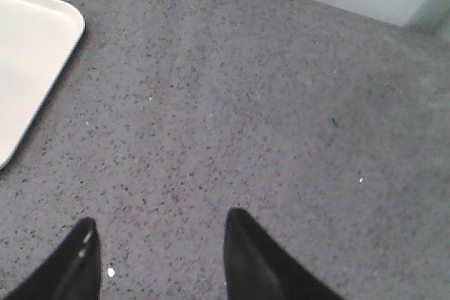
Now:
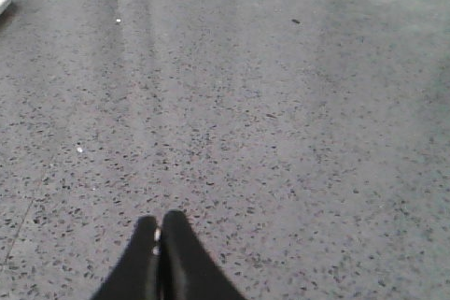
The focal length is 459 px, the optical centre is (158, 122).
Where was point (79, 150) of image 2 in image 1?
[110, 273]
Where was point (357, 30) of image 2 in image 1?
[385, 152]
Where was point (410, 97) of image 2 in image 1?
[387, 270]
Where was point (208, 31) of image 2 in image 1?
[250, 119]
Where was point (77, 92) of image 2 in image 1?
[120, 192]
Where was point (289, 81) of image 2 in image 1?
[297, 220]
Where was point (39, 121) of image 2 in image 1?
hidden
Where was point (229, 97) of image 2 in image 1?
hidden
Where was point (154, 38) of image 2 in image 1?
[200, 120]
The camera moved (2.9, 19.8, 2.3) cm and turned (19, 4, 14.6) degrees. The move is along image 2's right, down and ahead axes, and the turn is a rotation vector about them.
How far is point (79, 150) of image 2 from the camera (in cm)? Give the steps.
In image 1: (110, 273)
Lens distortion: small
Corrected for the turn = (110, 273) rotated by (-19, -4, -14.6) degrees = (135, 485)
Parallax in y = 485 - 150 = 335 px
Pixels from centre = 485 - 122 = 363 px
Depth = (focal length * move down - pixels from centre * move ahead) / parallax = (459 * 19.8 - 363 * 2.3) / 335 = (9088.2 - 834.9) / 335 = 8253.3 / 335 = 24.6 cm
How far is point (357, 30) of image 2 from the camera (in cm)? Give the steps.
In image 1: (385, 152)
Lens distortion: small
Corrected for the turn = (385, 152) rotated by (-19, -4, -14.6) degrees = (378, 251)
Parallax in y = 251 - 30 = 221 px
Pixels from centre = 251 - 122 = 129 px
Depth = (focal length * move down - pixels from centre * move ahead) / parallax = (459 * 19.8 - 129 * 2.3) / 221 = (9088.2 - 296.7) / 221 = 8791.5 / 221 = 39.8 cm
